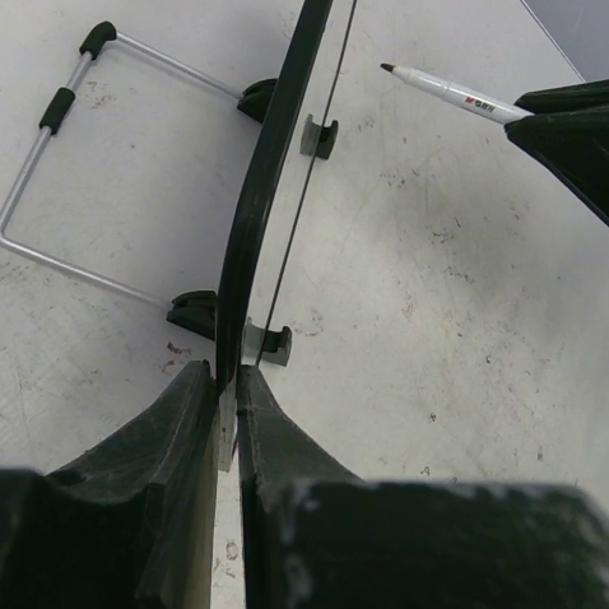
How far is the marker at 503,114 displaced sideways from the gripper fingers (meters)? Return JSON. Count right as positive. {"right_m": 0.136}
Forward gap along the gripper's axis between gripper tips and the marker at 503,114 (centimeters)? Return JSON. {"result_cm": 17.6}
